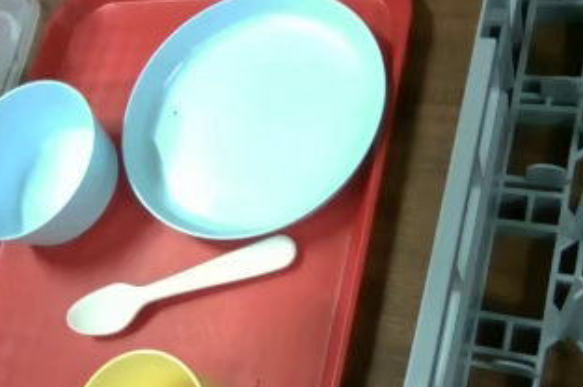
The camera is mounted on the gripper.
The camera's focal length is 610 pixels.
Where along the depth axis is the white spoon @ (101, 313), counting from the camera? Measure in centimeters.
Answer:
39.2 cm
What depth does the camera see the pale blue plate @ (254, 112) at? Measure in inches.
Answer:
16.2 in
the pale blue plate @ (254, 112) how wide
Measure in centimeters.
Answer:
18.6 cm
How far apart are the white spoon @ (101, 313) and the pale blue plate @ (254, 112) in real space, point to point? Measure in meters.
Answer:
0.168 m
